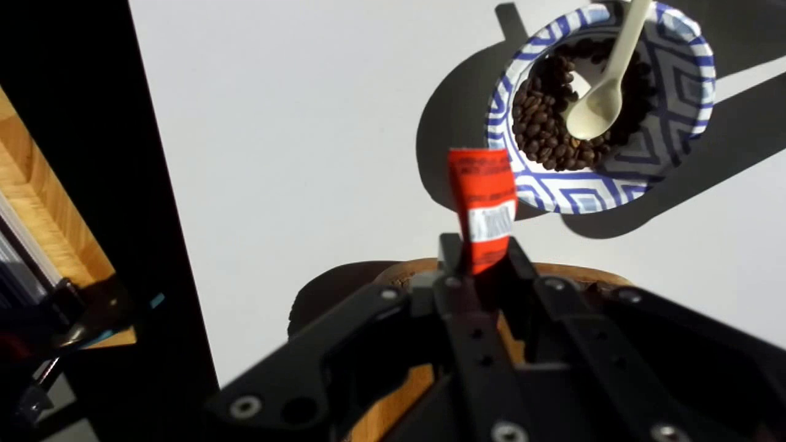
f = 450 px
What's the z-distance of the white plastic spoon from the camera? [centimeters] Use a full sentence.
The range from the camera to the white plastic spoon is 32.5 centimeters.
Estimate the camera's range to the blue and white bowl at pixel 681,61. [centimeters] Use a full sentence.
The estimated depth of the blue and white bowl at pixel 681,61 from the camera is 28.4 centimeters.
